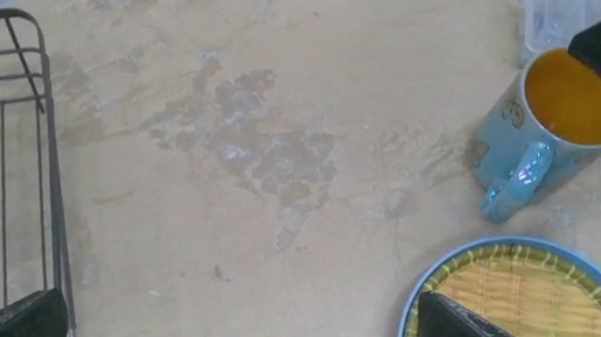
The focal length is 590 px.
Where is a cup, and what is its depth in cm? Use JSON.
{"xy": [515, 156], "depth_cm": 44.4}
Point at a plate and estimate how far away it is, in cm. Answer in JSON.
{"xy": [527, 284], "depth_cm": 46.5}
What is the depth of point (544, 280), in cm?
46.5
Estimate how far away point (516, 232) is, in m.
0.501
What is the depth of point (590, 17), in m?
0.542
